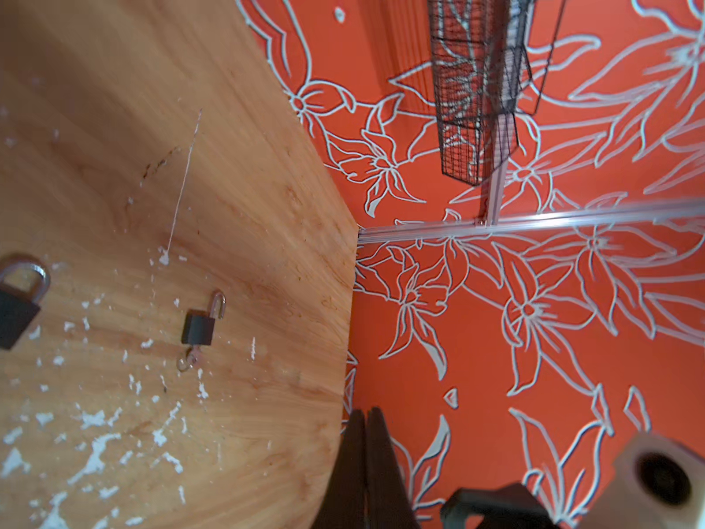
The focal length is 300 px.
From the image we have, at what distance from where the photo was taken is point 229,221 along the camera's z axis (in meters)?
0.39

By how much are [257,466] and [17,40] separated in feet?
1.53

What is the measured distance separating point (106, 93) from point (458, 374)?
784mm

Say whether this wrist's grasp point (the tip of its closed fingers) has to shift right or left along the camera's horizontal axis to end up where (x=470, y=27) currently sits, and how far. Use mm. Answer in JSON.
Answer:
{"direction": "right", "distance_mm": 176}

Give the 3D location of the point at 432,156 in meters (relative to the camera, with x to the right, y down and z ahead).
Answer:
(0.188, -0.235, 0.674)

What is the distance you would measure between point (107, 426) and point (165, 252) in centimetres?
14.5

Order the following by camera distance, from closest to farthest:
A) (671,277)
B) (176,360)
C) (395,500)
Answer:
(395,500) < (176,360) < (671,277)

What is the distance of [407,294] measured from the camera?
867mm

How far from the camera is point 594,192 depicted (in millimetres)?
714

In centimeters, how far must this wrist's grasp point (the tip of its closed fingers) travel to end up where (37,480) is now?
25.9

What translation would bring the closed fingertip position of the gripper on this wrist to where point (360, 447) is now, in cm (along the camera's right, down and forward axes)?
(-0.1, -0.4, -1.9)

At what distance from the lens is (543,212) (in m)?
0.80

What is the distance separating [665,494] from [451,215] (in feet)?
2.54

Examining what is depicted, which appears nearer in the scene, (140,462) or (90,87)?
(90,87)

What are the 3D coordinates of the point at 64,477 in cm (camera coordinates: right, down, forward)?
(-20.7, 14.3, 22.7)

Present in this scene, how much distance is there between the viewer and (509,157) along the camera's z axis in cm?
64.1

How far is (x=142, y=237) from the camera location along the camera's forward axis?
0.935 feet

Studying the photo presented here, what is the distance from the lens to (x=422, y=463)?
69.3 centimetres

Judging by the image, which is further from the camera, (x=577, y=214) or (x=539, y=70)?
(x=577, y=214)

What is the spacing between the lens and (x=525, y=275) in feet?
2.55

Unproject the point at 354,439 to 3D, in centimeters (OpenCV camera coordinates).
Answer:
(0.1, 4.3, 7.9)

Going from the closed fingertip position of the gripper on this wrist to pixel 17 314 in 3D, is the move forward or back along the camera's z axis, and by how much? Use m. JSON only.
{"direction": "forward", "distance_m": 0.103}

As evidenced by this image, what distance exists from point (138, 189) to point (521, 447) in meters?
0.80

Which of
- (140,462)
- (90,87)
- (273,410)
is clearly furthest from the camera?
(273,410)

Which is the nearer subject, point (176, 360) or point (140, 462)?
point (140, 462)

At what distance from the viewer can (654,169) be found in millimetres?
629

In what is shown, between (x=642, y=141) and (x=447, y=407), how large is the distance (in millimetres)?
677
